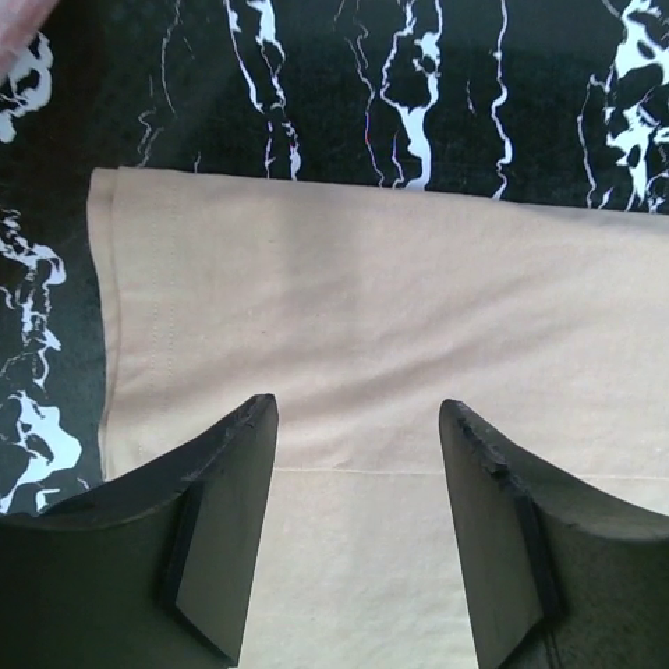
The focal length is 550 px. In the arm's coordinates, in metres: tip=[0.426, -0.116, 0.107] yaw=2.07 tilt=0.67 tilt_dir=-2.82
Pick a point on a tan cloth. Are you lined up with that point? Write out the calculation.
Tan cloth: pixel (633, 347)
Where the gripper would land if it went straight down: (331, 340)
Error right in the image ≈ 0.143 m
Error up in the image ≈ -0.006 m
Image right, in the arm's axes = (cos(yaw), sin(yaw)) = (cos(2.07), sin(2.07)) = (-0.479, 0.878)
Image up, in the arm's axes = (-sin(yaw), cos(yaw)) = (-0.878, -0.479)
Move = error right × image right + error up × image up = 0.143 × (-0.479, 0.878) + (-0.006) × (-0.878, -0.479) = (-0.063, 0.128) m
Target = tip + move = (0.426, -0.116) + (-0.063, 0.128) = (0.363, 0.012) m
Length of the move = √((-0.063)² + 0.128²) = 0.143 m
Lined up (within 0.02 m)? 0.143 ≥ 0.02, so no
